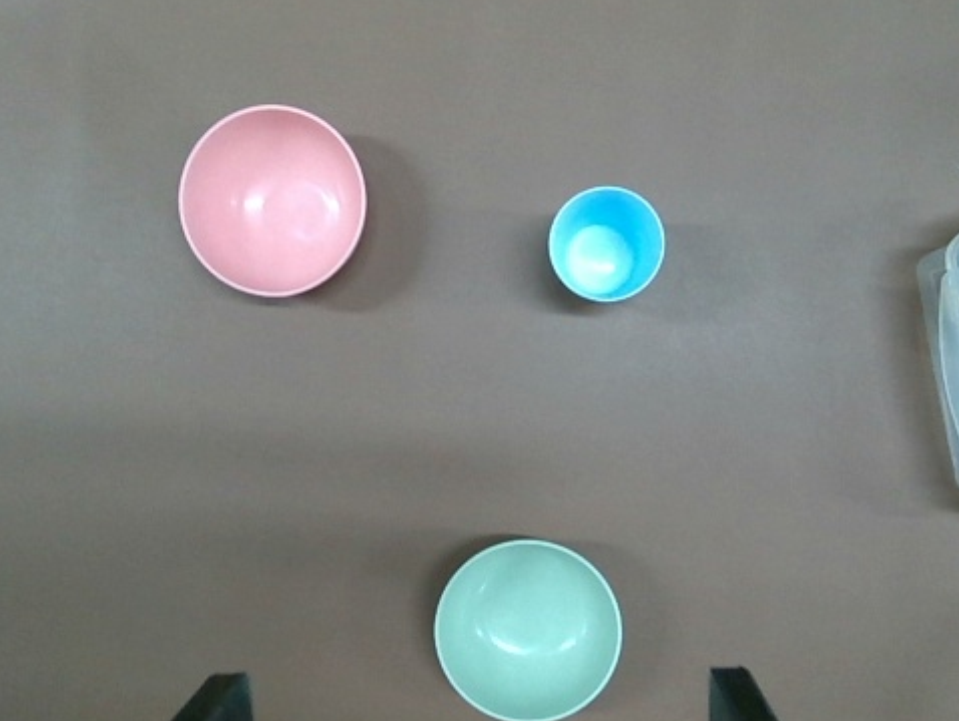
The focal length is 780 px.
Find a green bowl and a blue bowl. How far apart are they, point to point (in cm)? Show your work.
Green bowl: at (526, 613), depth ~ 59.6 cm
Blue bowl: at (606, 233), depth ~ 57.9 cm
Offset across the image ~ 29.4 cm
Depth offset = 59.6 - 57.9 = 1.7 cm
Distance = sqrt(offset across the image**2 + depth offset**2) = sqrt(29.4**2 + 1.7**2) = 29.4 cm
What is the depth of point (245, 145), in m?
0.563
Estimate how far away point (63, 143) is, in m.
0.601
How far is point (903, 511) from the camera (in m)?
0.591
